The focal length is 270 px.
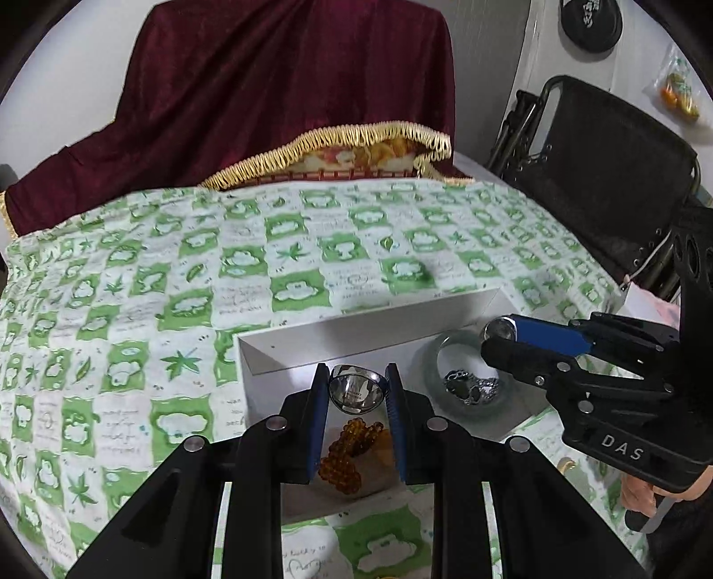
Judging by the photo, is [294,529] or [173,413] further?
[173,413]

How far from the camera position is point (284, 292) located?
0.210 meters

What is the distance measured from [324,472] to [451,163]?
48.5 cm

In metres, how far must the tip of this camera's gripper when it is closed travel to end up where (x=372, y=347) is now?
0.054

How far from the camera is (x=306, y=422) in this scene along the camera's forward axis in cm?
8.0

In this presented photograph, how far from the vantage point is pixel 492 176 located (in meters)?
0.552

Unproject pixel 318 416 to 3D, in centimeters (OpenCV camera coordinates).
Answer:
(-1.3, 3.9, 8.7)

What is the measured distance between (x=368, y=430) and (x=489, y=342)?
0.081 m

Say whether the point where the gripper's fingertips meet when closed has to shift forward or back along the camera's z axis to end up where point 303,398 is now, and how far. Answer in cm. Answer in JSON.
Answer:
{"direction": "back", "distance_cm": 3.6}

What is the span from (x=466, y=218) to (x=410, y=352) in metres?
0.243

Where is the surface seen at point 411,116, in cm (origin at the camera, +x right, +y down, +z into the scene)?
(7.7, -26.8, 32.3)

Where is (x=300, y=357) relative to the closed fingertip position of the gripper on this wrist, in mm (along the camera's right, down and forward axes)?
(-35, -1, 34)

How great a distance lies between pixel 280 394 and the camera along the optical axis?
157 millimetres

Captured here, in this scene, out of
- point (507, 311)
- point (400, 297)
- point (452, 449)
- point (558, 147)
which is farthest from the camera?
point (558, 147)

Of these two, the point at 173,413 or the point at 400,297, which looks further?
the point at 400,297

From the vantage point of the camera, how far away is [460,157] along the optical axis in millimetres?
623

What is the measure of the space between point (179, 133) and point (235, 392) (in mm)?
289

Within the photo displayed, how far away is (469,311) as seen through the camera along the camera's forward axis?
0.634 ft

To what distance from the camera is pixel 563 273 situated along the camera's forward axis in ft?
0.990

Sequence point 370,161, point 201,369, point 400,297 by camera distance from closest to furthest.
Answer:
point 201,369 < point 400,297 < point 370,161

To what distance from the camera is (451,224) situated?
323 millimetres

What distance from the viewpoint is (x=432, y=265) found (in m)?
0.256

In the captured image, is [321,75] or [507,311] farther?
[321,75]

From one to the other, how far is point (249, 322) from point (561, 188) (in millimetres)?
775

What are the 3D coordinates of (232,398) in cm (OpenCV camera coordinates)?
(-7.6, 5.8, 14.7)

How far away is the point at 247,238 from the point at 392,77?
27.9cm

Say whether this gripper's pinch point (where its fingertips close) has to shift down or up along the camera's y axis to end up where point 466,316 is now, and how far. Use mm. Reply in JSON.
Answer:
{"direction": "up", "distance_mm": 24}
